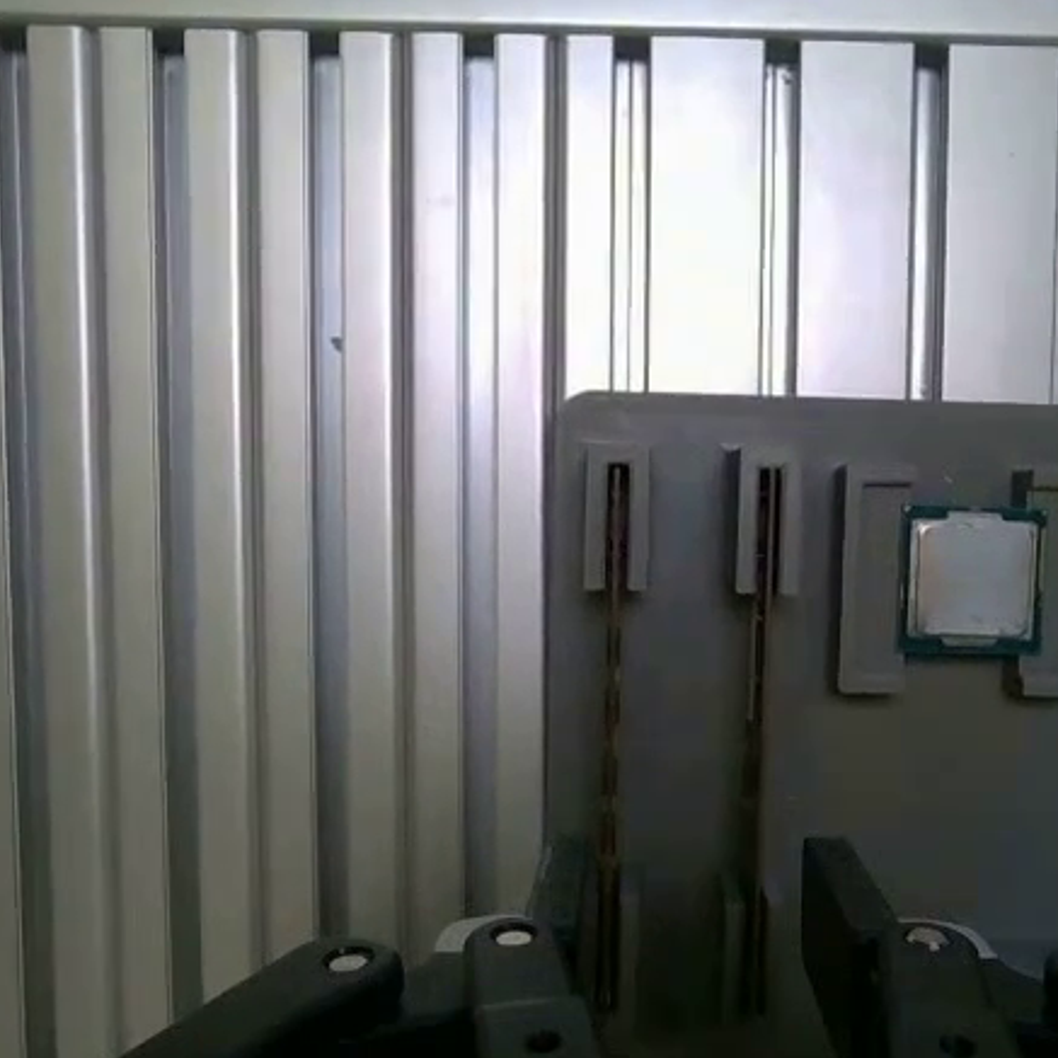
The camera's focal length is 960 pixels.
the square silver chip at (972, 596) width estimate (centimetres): 3.3
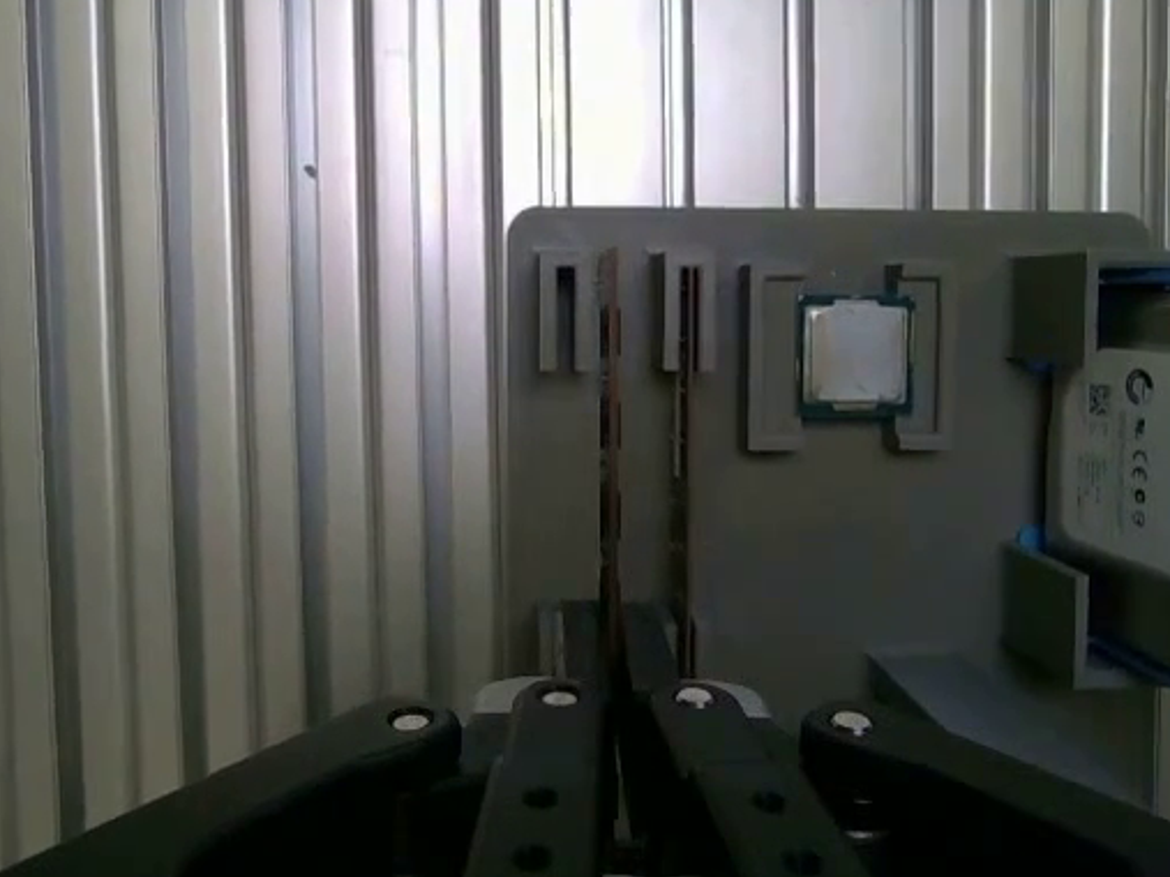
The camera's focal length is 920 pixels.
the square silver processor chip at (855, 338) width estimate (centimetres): 3.2
